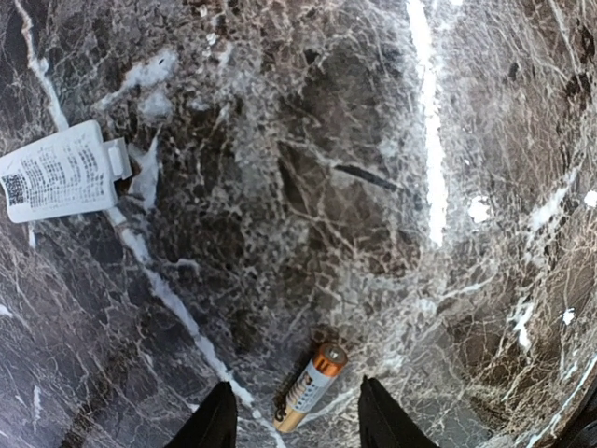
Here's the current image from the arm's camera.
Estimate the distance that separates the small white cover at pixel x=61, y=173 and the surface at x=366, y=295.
They're about 0.10 m apart.
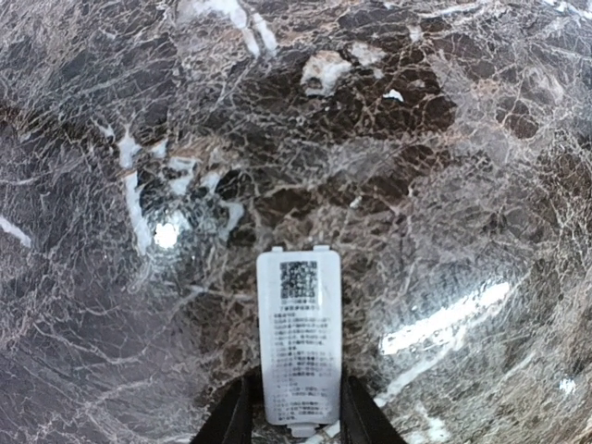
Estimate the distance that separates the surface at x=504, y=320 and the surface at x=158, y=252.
They're about 0.12 m apart.
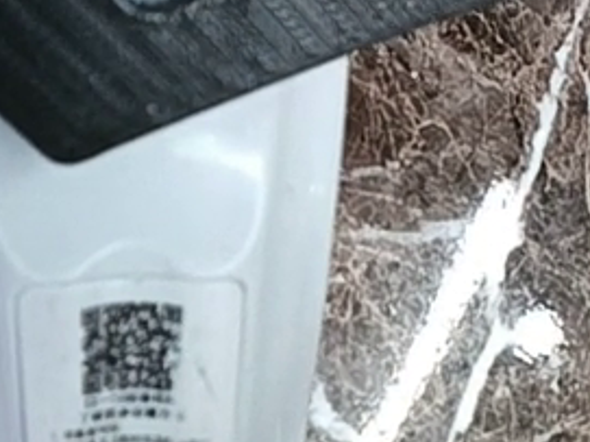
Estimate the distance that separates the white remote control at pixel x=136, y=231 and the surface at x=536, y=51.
They're about 0.18 m apart.
